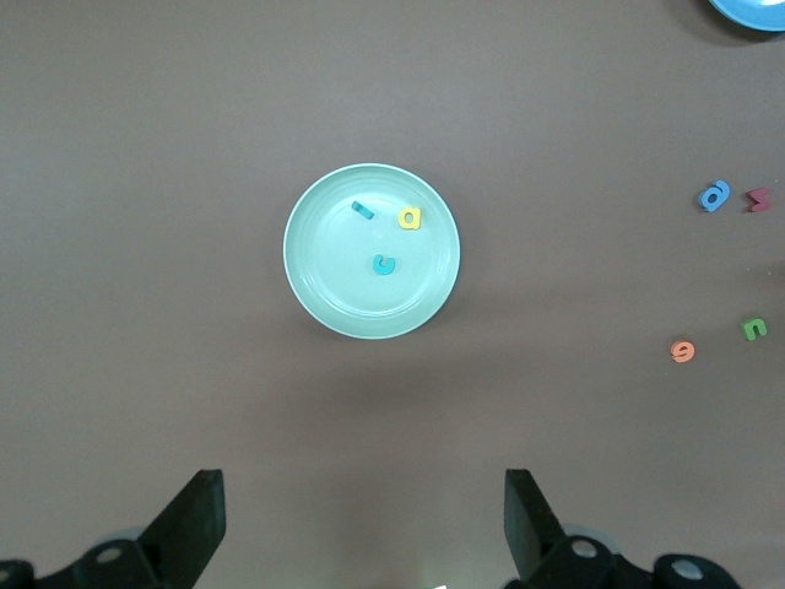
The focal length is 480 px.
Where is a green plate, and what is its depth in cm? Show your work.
Location: (341, 226)
Endpoints: (283, 250), (459, 250)
Apparent span = 459 − 283 = 176 px
Real span ≈ 19.6 cm
Distance from the camera = focal length × real span / apparent span = 480 × 19.6 / 176 = 53.5 cm
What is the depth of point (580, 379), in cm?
58.7
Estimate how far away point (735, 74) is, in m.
0.512
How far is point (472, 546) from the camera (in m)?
0.638
